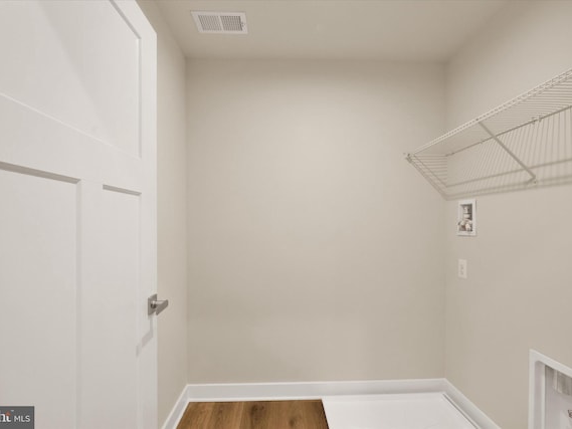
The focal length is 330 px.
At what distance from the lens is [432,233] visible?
236 centimetres

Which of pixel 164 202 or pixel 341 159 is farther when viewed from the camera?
pixel 341 159

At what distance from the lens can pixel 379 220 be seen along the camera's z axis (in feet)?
7.70

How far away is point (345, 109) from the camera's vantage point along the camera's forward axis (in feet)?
7.66

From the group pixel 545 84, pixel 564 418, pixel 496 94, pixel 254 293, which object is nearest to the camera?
pixel 545 84

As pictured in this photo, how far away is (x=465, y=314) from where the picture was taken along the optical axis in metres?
2.11

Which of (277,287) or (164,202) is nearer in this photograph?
(164,202)

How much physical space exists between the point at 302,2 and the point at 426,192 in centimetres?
148

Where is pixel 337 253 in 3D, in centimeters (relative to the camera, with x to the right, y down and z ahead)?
(37, 28, 233)

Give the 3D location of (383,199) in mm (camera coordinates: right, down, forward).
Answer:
(700, -108, 2350)

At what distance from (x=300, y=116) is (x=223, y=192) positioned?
76 centimetres

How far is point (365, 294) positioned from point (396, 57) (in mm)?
1687

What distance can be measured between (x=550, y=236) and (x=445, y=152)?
1.02m

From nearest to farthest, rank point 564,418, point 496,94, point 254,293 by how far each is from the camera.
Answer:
point 564,418
point 496,94
point 254,293

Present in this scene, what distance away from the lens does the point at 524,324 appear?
5.29ft

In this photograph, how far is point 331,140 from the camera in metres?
2.33

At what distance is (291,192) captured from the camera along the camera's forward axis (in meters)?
2.32

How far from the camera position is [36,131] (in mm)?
618

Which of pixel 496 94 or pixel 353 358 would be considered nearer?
pixel 496 94

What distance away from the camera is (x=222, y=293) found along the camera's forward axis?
2300 millimetres

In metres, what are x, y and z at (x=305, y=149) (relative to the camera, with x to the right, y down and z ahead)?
(0.14, -0.46, 2.33)

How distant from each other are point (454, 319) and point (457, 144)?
118 centimetres

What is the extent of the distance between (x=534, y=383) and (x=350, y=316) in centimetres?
106
